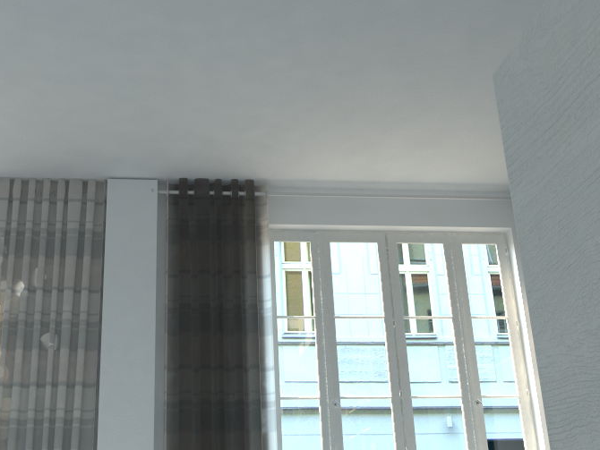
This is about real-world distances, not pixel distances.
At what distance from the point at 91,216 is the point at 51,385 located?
1.27 meters

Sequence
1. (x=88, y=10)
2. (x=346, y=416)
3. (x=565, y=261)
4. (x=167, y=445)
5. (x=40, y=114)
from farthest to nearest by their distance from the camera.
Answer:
1. (x=346, y=416)
2. (x=167, y=445)
3. (x=40, y=114)
4. (x=88, y=10)
5. (x=565, y=261)

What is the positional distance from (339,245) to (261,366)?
3.87ft

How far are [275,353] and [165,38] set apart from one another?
100 inches

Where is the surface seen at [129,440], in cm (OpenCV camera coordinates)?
(-114, 144, 522)

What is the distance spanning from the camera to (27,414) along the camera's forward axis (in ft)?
17.1

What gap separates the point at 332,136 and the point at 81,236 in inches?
78.1

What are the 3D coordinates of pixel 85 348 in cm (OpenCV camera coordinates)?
(-150, 87, 547)

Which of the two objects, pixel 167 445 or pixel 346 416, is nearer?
pixel 167 445

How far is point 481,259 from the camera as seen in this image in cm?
640

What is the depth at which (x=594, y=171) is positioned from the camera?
467 mm

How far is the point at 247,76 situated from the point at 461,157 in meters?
1.96

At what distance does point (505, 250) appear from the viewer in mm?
6474

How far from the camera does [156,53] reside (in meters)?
4.42

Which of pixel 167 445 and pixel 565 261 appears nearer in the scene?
pixel 565 261

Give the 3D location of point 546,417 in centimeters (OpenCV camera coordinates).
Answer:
(16, 12, 52)

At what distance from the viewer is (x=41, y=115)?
16.4 feet

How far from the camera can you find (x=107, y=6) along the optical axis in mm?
4010

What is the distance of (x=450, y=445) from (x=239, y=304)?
1835 millimetres

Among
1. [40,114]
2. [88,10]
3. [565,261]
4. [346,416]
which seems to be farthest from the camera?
[346,416]

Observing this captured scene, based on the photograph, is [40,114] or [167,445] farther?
[167,445]

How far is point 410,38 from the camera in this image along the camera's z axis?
14.6 ft

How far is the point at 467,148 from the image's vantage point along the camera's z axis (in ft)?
19.0
